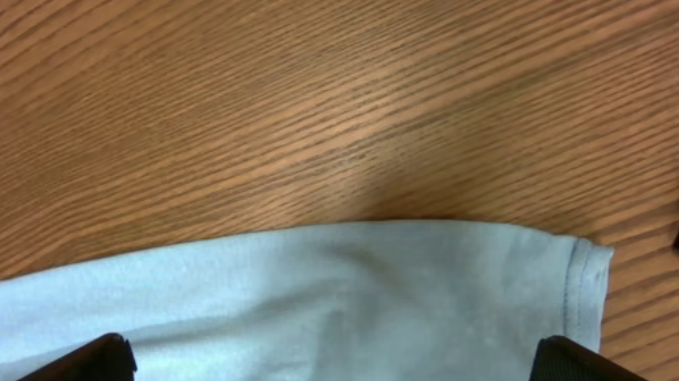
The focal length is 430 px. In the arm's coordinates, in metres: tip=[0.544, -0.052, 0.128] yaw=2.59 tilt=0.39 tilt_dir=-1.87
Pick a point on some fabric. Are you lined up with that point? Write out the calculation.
Fabric: pixel (352, 330)
Going straight down, the gripper lands at: (358, 254)
Error right in the image ≈ -0.003 m
Error up in the image ≈ -0.039 m
Image right, in the arm's axes = (cos(yaw), sin(yaw)) = (cos(2.59), sin(2.59)) = (-0.852, 0.524)
Image up, in the arm's axes = (-sin(yaw), cos(yaw)) = (-0.524, -0.852)
Move = error right * image right + error up * image up = -0.003 * (-0.852, 0.524) + (-0.039) * (-0.524, -0.852) = (0.023, 0.032) m
Target = tip + move = (0.544, -0.052) + (0.023, 0.032) = (0.567, -0.020) m
Length of the move = sqrt(0.023^2 + 0.032^2) = 0.039 m
Lined up (within 0.02 m)? 0.039 >= 0.02, so no
